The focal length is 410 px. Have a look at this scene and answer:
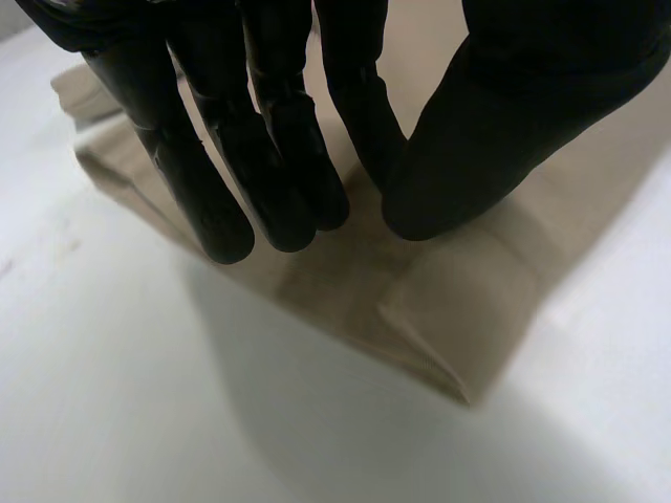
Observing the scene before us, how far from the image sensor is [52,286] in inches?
7.55

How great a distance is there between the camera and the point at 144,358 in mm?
163

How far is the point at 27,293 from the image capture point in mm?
193

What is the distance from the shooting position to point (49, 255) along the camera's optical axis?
0.205m

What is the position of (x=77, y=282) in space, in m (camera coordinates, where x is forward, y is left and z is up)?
(0.190, 0.121, -0.013)

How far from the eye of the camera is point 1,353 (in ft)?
0.575

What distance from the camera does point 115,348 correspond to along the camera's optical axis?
0.548 feet

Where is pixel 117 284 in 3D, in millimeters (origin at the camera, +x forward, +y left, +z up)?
(184, 98, -13)

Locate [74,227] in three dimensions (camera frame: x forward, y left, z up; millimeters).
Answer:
(214, 137, 14)

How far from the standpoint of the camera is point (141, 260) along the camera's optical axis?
0.189m

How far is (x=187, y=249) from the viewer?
188 mm

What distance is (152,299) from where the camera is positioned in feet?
0.578
